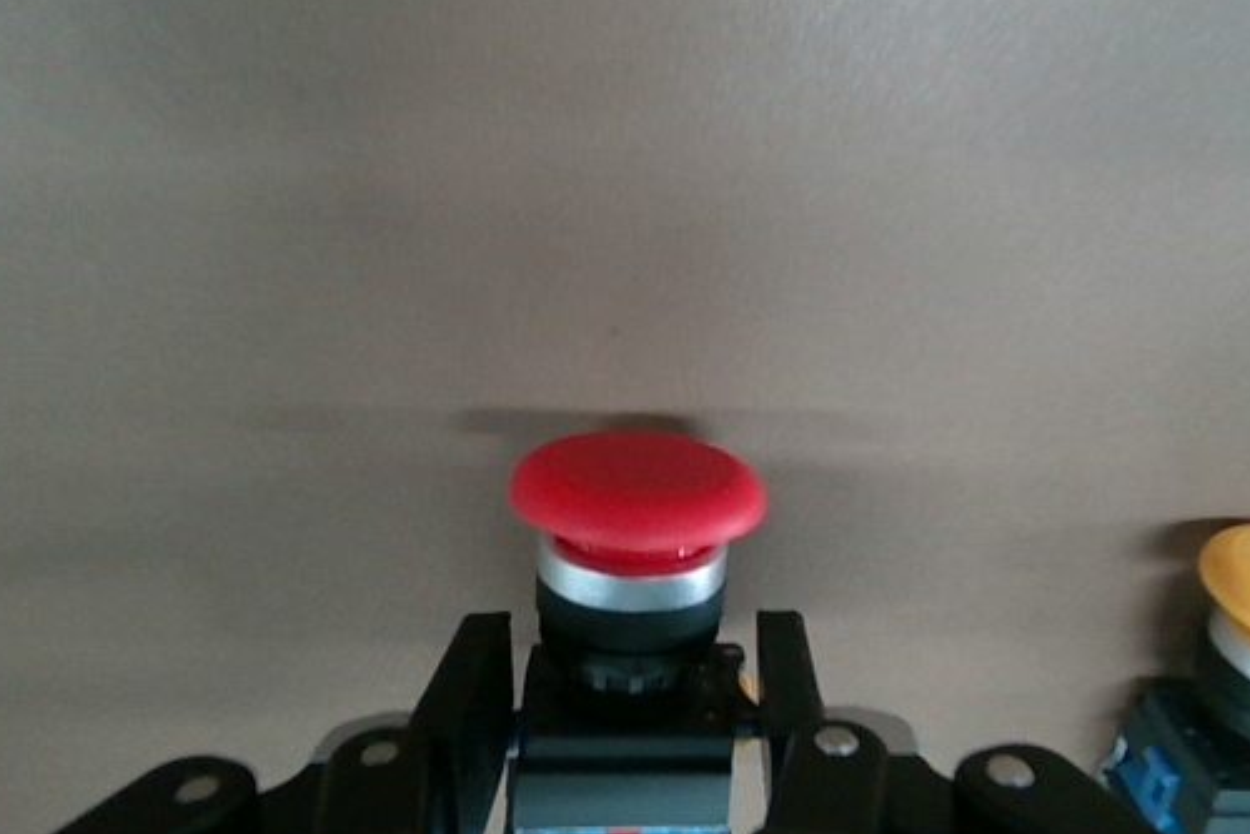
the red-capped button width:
4 cm
